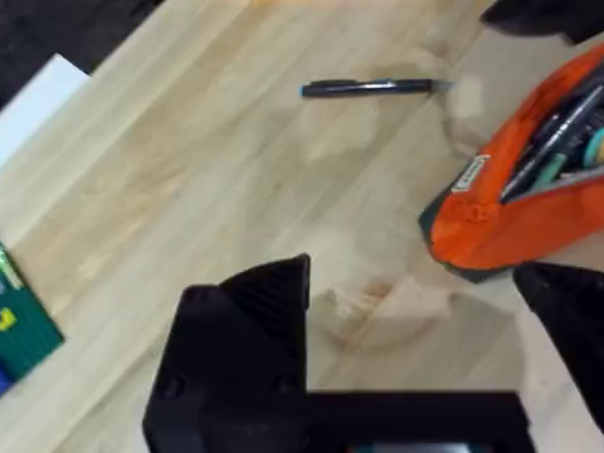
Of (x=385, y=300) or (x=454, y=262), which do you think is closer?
(x=454, y=262)

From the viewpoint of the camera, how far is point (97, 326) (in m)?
0.43

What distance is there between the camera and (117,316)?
43.0 cm

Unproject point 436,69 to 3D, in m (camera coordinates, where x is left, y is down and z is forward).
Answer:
(-0.133, -0.155, 0.454)

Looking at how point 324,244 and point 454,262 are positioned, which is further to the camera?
point 324,244

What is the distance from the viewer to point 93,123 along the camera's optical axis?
496 millimetres

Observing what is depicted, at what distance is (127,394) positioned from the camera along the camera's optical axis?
40.7 cm

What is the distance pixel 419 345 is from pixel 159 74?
0.39m

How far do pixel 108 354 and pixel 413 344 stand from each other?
0.898 feet

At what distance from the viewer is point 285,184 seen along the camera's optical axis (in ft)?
1.45

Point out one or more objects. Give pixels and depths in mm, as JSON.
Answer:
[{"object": "bag", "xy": [565, 189], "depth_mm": 319}]

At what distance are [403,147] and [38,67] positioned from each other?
1.70 m

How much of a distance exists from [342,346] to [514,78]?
0.30 m

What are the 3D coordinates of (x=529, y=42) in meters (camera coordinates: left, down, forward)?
(-0.223, -0.180, 0.447)

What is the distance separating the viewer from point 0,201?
48.5 cm

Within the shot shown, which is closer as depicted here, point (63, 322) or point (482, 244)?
point (482, 244)

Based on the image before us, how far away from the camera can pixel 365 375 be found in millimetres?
383

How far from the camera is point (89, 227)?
46.1 cm
